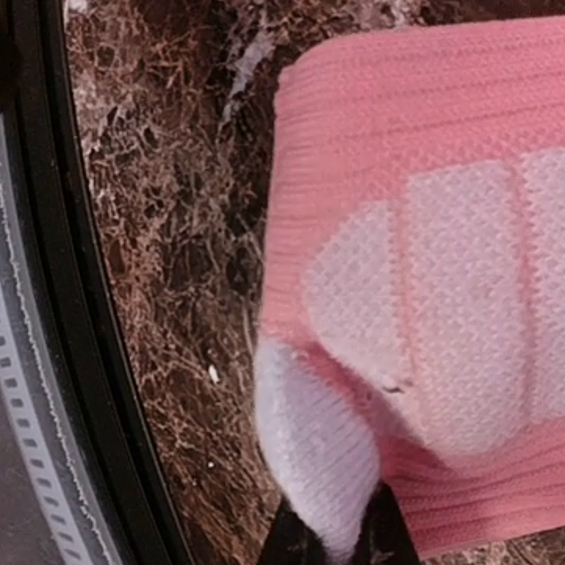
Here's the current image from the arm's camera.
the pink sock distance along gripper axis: 7mm
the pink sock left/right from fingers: 28mm right
